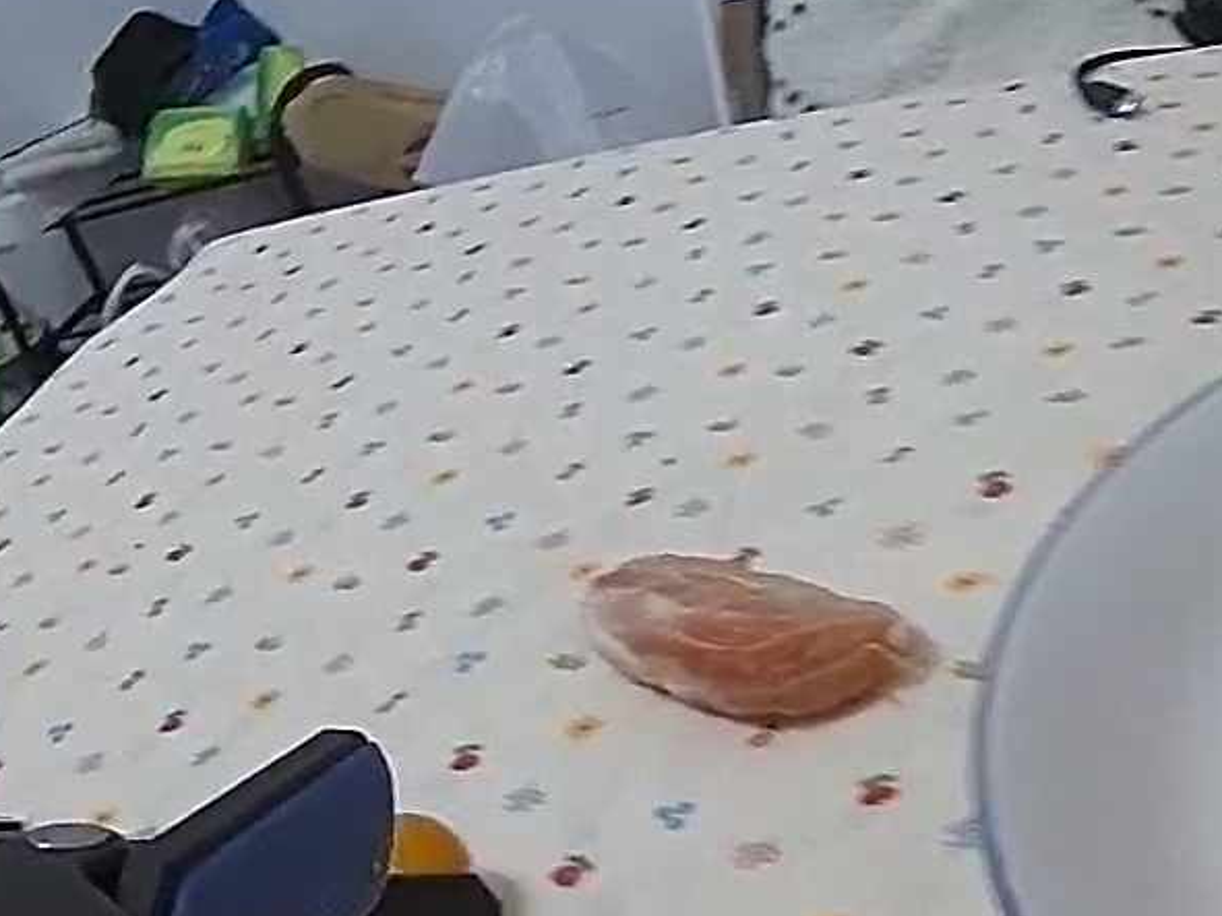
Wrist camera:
Edge to edge, the peeled pink citrus segment at (x=737, y=642) spans 2.9 cm.
Measured point to point, the white bowl at (x=1185, y=633) and the peeled pink citrus segment at (x=737, y=642) are 8.2 cm apart.
Lengthwise, the peeled pink citrus segment at (x=737, y=642) comes in at around 6.3 cm.
From where the picture was taken, the white bowl is about 24.5 cm away.
